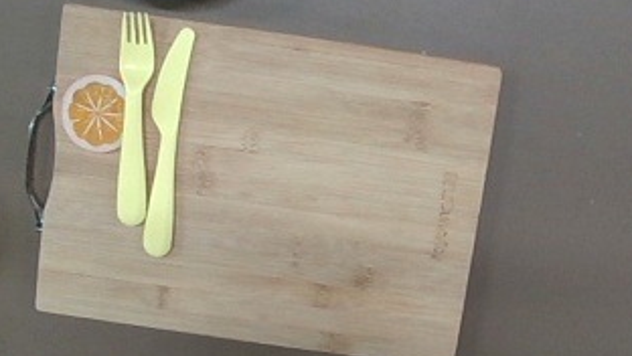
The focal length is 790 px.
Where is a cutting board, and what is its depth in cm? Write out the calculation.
Position in the image: (331, 176)
Opposite edges: (55, 157), (476, 219)
Span in the image = sqrt((476 - 55)^2 + (219 - 157)^2) = 426 px
True span: about 32.2 cm
Depth = focal length * true span / span in the image = 790 * 32.2 / 426 = 59.7 cm
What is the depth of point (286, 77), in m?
0.59
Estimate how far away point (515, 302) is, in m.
0.62
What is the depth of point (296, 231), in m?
0.60
